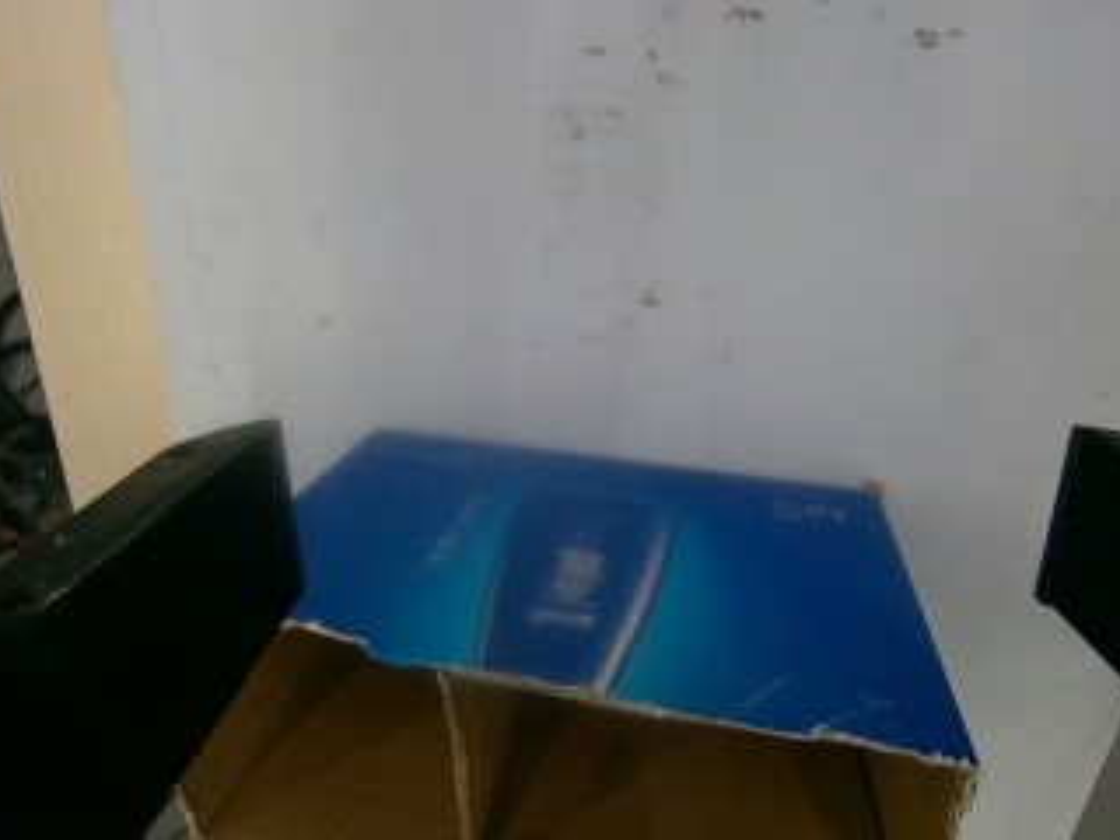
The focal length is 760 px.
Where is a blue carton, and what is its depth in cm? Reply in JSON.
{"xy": [649, 596], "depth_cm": 26.2}
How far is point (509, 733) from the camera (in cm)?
30.9
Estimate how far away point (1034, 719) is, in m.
0.388
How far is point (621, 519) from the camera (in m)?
0.310
